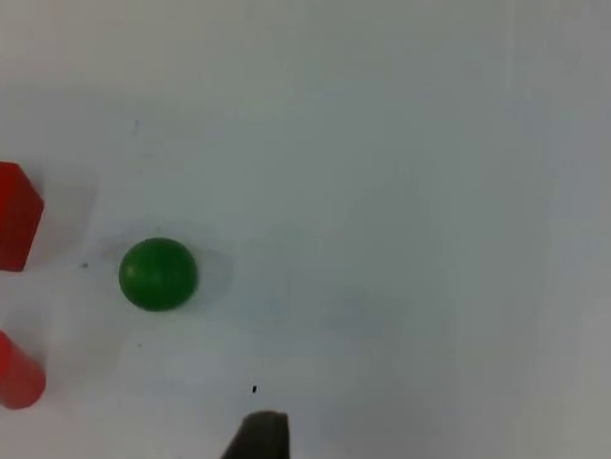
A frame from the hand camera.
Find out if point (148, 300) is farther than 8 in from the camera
Yes
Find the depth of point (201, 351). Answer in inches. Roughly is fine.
17
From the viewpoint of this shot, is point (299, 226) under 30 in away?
Yes
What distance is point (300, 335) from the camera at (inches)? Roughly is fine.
17
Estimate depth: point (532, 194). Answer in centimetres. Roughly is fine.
49
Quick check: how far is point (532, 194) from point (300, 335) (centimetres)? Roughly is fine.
18
